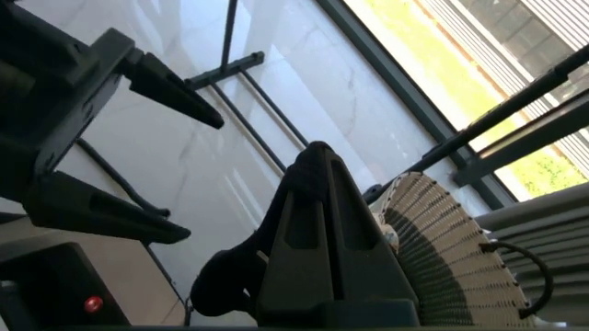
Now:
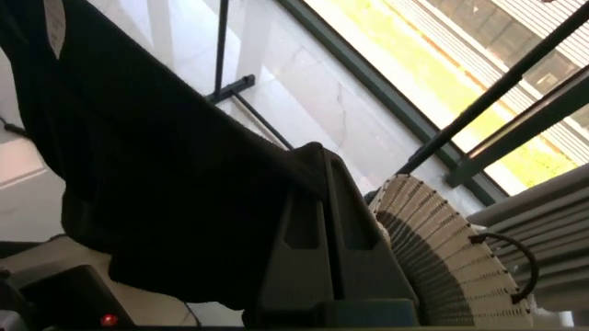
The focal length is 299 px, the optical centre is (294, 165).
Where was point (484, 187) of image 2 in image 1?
[492, 189]
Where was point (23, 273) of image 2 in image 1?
[2, 246]
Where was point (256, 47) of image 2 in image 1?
[267, 22]
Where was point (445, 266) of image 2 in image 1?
[449, 270]
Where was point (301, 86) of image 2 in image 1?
[312, 69]
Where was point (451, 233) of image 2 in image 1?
[460, 237]
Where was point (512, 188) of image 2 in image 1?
[519, 191]
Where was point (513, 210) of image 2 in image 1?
[522, 216]
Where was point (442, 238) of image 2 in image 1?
[449, 242]
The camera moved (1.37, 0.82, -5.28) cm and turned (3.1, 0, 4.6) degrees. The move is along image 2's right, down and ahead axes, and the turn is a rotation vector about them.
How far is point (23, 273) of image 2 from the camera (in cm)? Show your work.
Same point in image 1: (2, 246)
Lens distortion: too large to triangulate
Depth by eye ~ 62.2 cm
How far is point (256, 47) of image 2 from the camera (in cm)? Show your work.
Same point in image 1: (267, 22)
Lens distortion: small
With the camera's turn undone = (267, 22) rotated by (-3.1, 0, -4.6) degrees = (257, 44)
Parallax in y = 44 - 47 = -3 px, too small to triangulate
Depth by eye ~ 142.0 cm
